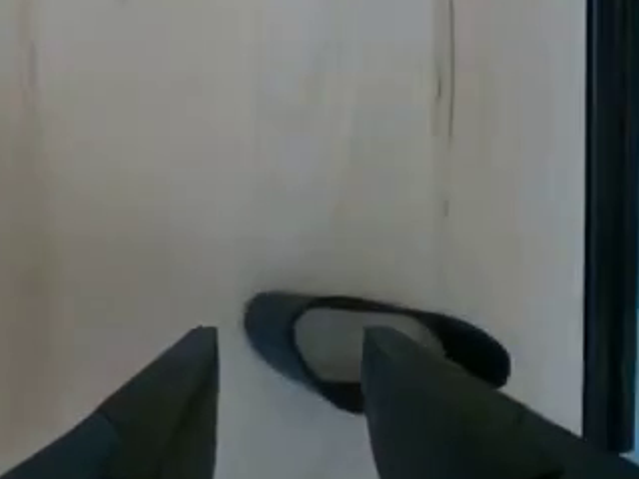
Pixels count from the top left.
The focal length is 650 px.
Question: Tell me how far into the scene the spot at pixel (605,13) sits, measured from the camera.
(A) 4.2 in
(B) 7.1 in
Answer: (B) 7.1 in

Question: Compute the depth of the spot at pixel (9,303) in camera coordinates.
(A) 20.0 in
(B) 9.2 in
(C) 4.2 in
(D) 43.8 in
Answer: (C) 4.2 in

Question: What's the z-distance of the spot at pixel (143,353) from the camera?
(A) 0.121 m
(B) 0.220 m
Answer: (A) 0.121 m

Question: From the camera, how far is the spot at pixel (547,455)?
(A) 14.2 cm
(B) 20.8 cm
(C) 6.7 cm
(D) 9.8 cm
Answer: (C) 6.7 cm

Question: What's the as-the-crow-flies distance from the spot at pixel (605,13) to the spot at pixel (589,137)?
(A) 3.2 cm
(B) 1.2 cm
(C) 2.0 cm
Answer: (A) 3.2 cm

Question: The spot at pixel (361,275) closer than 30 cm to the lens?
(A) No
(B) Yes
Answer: (B) Yes

